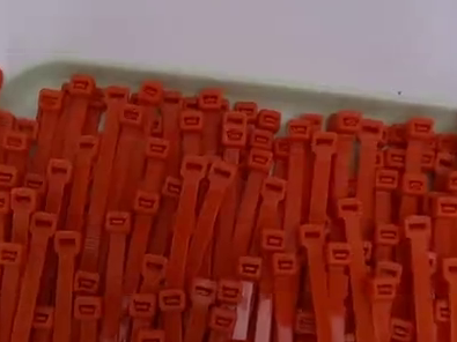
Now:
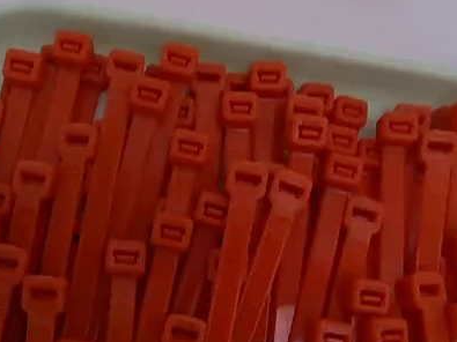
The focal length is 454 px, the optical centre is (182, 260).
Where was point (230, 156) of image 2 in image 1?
[184, 153]
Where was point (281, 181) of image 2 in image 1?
[215, 168]
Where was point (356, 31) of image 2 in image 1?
[278, 62]
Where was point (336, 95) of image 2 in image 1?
[258, 109]
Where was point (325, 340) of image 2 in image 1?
[243, 268]
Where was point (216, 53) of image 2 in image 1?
[177, 84]
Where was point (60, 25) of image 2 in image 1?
[74, 71]
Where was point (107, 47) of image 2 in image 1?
[105, 83]
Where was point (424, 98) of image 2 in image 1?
[320, 109]
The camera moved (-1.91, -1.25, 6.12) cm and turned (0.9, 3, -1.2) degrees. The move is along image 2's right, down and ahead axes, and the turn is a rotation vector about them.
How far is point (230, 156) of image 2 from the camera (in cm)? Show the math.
Same point in image 1: (184, 153)
Lens distortion: small
With the camera's turn undone = (184, 153) rotated by (-0.9, -3, 1.2) degrees = (162, 160)
Disparity in x = 162 - 230 = -68 px
Pixels from centre = 162 - 182 = -20 px
Depth = (focal length * move right - pixels from centre * move ahead) / disparity = (454 * (-1.91) - (-20) * 6.12) / (-68) = (-867.14 - (-122.4)) / (-68) = -744.74 / (-68) = 11.0 cm
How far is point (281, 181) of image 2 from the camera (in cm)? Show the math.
Same point in image 1: (215, 168)
Lens distortion: small
With the camera's turn undone = (215, 168) rotated by (-0.9, -3, 1.2) degrees = (193, 176)
Disparity in x = 193 - 281 = -88 px
Pixels from centre = 193 - 182 = 11 px
Depth = (focal length * move right - pixels from centre * move ahead) / disparity = (454 * (-1.91) - 11 * 6.12) / (-88) = (-867.14 - 67.32) / (-88) = -934.46 / (-88) = 10.6 cm
